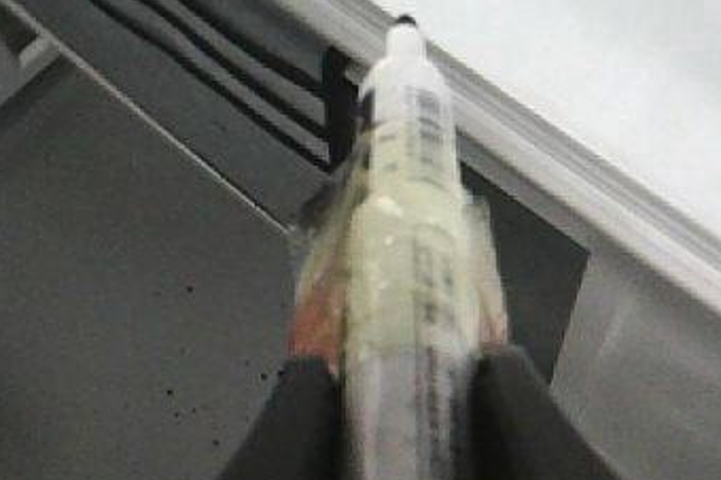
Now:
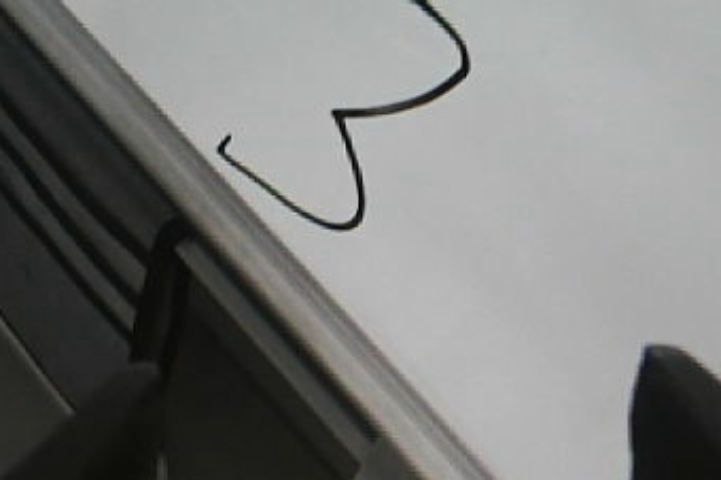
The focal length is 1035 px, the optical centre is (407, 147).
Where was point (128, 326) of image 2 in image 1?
[324, 158]
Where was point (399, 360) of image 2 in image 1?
[600, 148]
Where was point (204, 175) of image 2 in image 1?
out of view
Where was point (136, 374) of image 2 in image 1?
on the gripper
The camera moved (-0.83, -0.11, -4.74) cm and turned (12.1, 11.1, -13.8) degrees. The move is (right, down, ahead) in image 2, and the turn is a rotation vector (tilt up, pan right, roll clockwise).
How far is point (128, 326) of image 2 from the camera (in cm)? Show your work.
In image 1: (324, 158)
Lens distortion: small
Without the rotation = (324, 158) rotated by (-12.1, -11.1, 13.8) degrees = (86, 337)
Parallax in x = 86 - 128 = -42 px
Pixels from centre = 86 - 407 = -321 px
Depth = (focal length * move right - pixels from centre * move ahead) / parallax = (1035 * (-0.83) - (-321) * (-4.74)) / (-42) = (-859.05 - 1521.54) / (-42) = -2380.59 / (-42) = 56.7 cm
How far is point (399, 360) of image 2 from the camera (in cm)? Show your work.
In image 1: (600, 148)
Lens distortion: small
Without the rotation = (600, 148) rotated by (-12.1, -11.1, 13.8) degrees = (368, 389)
Parallax in x = 368 - 399 = -31 px
Pixels from centre = 368 - 407 = -39 px
Depth = (focal length * move right - pixels from centre * move ahead) / parallax = (1035 * (-0.83) - (-39) * (-4.74)) / (-31) = (-859.05 - 184.86) / (-31) = -1043.91 / (-31) = 33.7 cm
